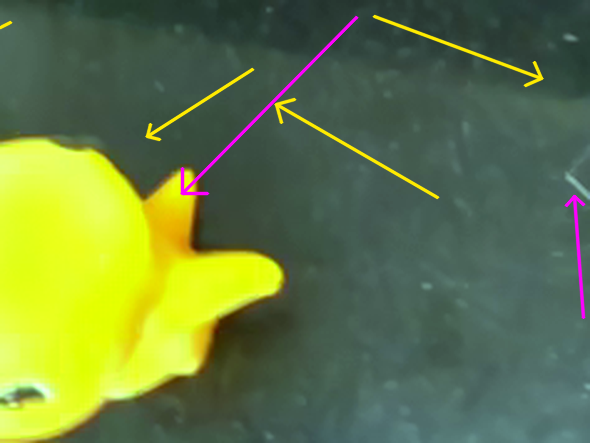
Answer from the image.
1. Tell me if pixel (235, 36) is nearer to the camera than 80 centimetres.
Yes
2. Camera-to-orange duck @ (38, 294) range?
17.5 centimetres
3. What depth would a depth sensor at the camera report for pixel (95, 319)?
18.2 centimetres
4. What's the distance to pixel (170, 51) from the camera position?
33.2 centimetres
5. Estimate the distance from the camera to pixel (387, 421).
29.0 centimetres
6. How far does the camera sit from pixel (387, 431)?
28.9 centimetres
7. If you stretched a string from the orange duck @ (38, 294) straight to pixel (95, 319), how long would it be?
1.4 centimetres
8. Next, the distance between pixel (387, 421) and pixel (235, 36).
16.4 centimetres
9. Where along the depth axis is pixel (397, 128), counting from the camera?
31.9 centimetres
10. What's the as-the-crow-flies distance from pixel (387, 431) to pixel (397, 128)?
11.4 centimetres
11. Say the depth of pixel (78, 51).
33.4 centimetres
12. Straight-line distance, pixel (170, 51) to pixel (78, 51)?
3.9 centimetres
